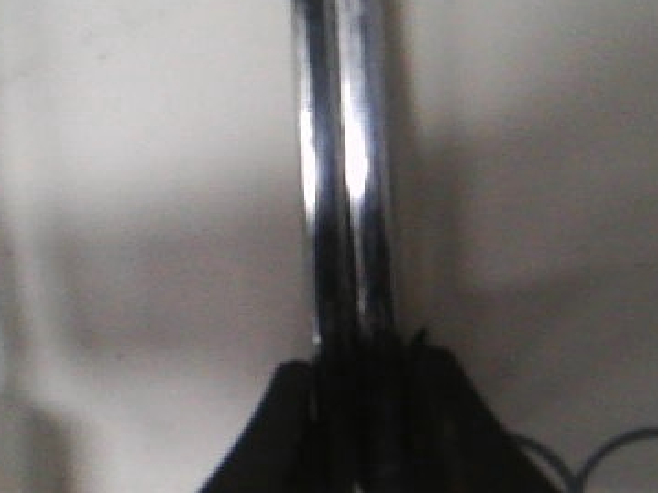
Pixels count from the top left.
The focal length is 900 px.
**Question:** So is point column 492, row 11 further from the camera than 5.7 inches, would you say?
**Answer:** no

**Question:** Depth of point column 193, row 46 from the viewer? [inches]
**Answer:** Somewhere near 4.5 inches.

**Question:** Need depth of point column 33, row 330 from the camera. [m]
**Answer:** 0.131 meters.

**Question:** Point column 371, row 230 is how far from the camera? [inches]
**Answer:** Roughly 4.3 inches from the viewpoint.

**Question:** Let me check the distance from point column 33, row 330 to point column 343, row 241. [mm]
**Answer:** Looks like 49 millimeters.

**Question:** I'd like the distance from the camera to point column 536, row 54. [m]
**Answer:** Roughly 0.110 meters from the viewpoint.

